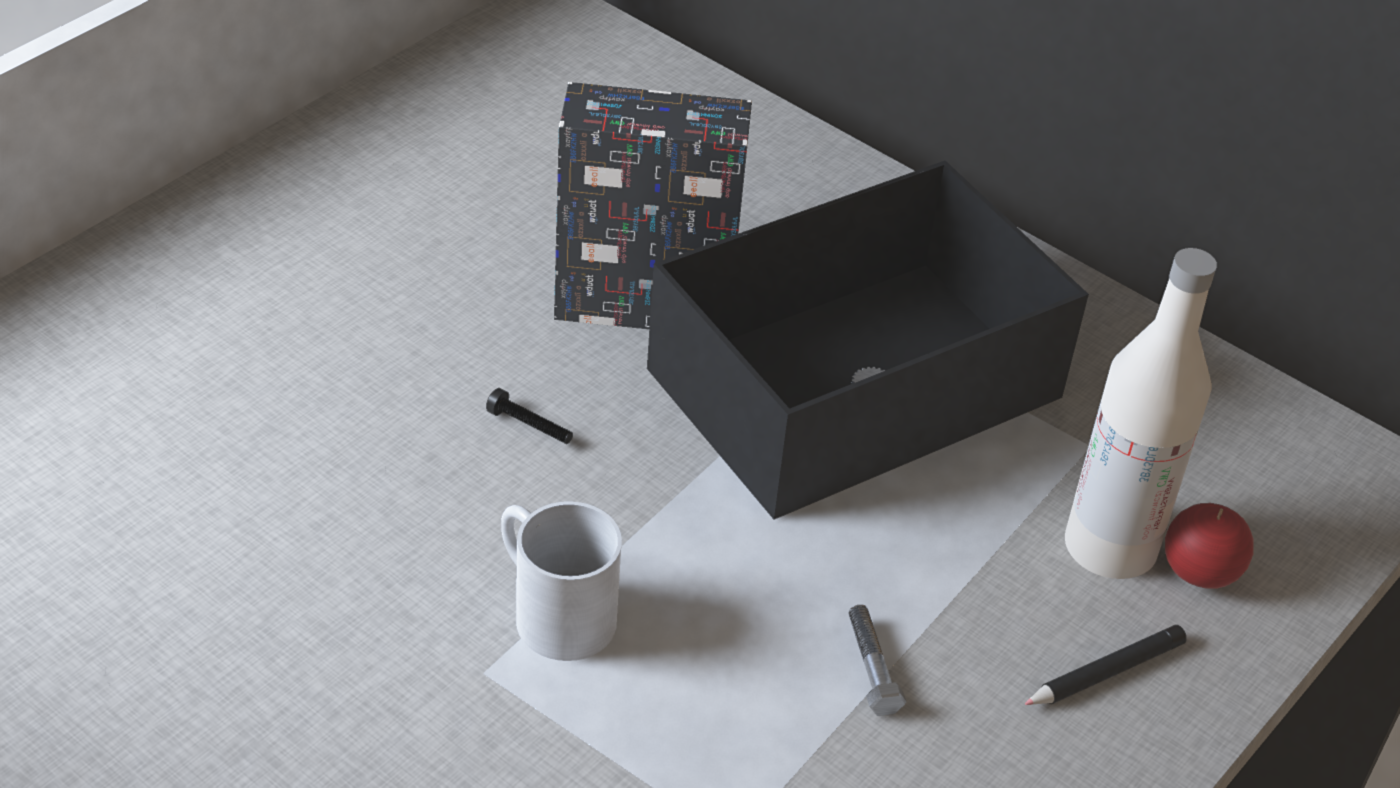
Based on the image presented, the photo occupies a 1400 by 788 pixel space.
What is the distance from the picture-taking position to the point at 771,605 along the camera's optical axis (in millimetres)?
1671

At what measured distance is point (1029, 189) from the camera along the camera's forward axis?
2.137m

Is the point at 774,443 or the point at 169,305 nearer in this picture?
the point at 774,443

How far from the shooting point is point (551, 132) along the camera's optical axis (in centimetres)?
208.2

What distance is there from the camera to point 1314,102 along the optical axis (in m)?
1.866

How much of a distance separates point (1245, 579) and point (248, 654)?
0.785m

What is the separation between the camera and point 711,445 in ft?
5.874

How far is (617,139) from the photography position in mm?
1746

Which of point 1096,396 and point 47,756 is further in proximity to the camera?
point 1096,396

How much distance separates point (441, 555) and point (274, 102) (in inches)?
22.84

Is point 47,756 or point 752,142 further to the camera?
point 752,142

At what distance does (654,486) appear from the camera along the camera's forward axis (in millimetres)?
1754

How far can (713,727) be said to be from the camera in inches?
62.31

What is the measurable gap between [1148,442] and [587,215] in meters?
0.508

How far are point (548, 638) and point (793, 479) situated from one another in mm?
246

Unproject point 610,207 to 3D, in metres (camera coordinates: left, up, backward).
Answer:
(0.075, 0.156, -1.796)

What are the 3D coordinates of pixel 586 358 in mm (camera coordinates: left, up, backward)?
(98, 31, -1857)

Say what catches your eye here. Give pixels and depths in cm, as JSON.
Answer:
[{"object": "mug", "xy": [558, 601], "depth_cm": 157.1}]
